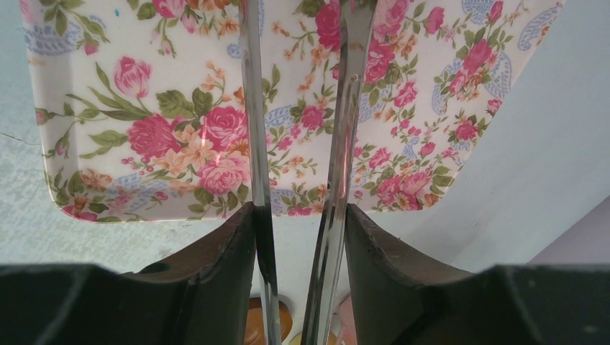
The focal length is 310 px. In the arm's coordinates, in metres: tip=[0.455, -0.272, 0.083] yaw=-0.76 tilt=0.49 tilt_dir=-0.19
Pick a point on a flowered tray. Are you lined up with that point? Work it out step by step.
Flowered tray: at (134, 60)
Going straight down, the gripper lands at: (260, 144)
Gap right in the image ≈ -0.057 m
Gap up in the image ≈ 0.060 m
Image right, in the arm's axes = (cos(yaw), sin(yaw)) = (cos(-0.76), sin(-0.76)) = (0.725, -0.689)
Image up, in the arm's axes = (-sin(yaw), cos(yaw)) = (0.689, 0.725)
Move = gap right * image right + gap up * image up = -0.057 * (0.725, -0.689) + 0.060 * (0.689, 0.725) = (0.000, 0.083) m
Target = tip + move = (0.455, -0.272) + (0.000, 0.083) = (0.455, -0.189) m
Length of the move = sqrt(0.000^2 + 0.083^2) = 0.083 m
Lined up (within 0.02 m)? 0.083 >= 0.02, so no
